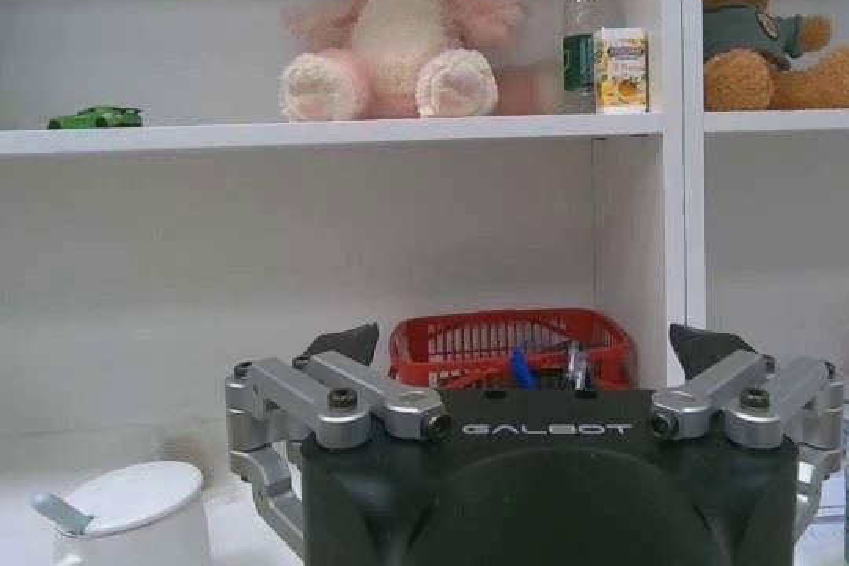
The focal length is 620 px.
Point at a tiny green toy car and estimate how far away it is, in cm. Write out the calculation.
Position in the image: (99, 115)
Opposite edges: (52, 118), (140, 115)
Span in the image = √((140 - 52)² + (118 - 115)²) = 88 px
Physical span ≈ 7.9 cm
Distance from the camera = focal length · physical span / span in the image = 620 · 7.9 / 88 = 55.7 cm
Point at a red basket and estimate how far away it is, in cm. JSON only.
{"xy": [442, 338], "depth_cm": 75.9}
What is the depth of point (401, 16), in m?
0.615
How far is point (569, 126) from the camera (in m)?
0.531
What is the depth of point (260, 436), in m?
0.160
